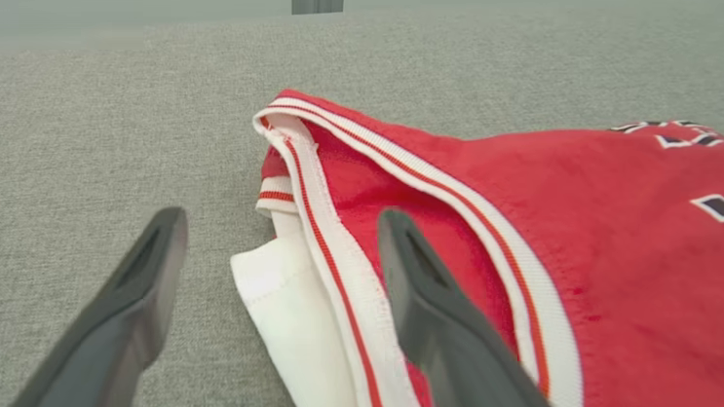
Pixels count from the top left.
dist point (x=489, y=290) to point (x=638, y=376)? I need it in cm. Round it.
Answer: 4 cm
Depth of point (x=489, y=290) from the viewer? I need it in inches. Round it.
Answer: 6 in
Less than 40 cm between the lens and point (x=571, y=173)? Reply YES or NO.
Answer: YES
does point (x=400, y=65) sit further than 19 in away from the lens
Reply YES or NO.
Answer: NO
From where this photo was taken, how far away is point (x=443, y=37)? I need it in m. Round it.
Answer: 0.34 m
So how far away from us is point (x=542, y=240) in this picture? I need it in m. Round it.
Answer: 0.17 m
